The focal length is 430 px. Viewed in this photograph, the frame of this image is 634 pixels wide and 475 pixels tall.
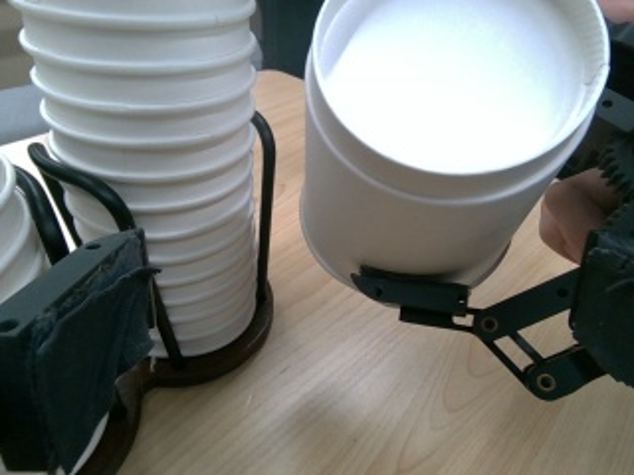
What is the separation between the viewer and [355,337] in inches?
10.58

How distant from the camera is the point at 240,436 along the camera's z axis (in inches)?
8.55

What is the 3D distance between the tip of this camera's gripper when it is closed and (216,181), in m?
0.091

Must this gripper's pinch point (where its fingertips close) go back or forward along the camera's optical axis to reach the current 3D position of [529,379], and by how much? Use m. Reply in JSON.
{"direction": "forward", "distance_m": 0.023}

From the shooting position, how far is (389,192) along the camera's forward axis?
0.111 meters

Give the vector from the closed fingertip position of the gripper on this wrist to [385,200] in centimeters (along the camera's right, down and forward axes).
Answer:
(0.9, -1.7, 0.1)

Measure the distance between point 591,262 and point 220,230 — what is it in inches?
6.00

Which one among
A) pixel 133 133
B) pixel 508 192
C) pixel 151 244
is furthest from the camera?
pixel 151 244

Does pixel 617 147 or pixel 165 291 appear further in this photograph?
pixel 165 291

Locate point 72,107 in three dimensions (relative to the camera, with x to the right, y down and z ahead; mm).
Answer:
(-87, -46, 152)

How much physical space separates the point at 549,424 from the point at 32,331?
0.829ft

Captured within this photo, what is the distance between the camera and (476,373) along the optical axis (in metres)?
0.253

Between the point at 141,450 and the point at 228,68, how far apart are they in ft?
0.599

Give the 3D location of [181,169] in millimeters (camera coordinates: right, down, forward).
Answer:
(-53, -27, 167)

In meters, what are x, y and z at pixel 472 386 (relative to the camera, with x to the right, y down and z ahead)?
(0.089, 0.086, 0.246)

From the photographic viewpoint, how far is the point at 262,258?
0.820 ft

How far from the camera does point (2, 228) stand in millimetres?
130

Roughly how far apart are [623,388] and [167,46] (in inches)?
11.61

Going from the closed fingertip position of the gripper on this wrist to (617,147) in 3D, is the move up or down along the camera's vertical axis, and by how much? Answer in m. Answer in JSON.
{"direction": "up", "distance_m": 0.035}

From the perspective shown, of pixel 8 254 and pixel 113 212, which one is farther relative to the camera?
pixel 113 212

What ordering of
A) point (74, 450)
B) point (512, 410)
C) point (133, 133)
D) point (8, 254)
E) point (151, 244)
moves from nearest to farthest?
point (74, 450), point (8, 254), point (133, 133), point (151, 244), point (512, 410)

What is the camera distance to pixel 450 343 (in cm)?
26.9

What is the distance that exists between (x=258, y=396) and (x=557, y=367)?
0.155 meters

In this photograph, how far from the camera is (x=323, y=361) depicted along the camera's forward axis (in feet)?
0.836

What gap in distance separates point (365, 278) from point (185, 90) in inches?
3.59

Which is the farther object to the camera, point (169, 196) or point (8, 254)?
point (169, 196)

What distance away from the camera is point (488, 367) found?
10.10 inches
